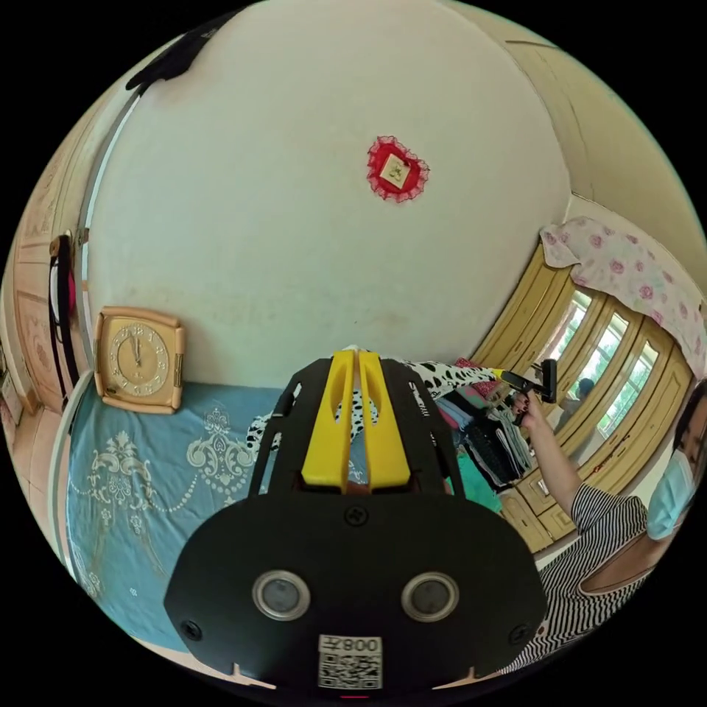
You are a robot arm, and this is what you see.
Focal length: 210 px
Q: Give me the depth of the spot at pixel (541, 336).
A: 125.6 cm
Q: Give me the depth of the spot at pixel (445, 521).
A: 4.4 cm
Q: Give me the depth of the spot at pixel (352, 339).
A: 103.6 cm
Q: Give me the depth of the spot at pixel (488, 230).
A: 94.9 cm
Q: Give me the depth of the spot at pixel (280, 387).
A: 100.5 cm
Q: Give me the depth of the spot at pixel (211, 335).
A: 69.6 cm
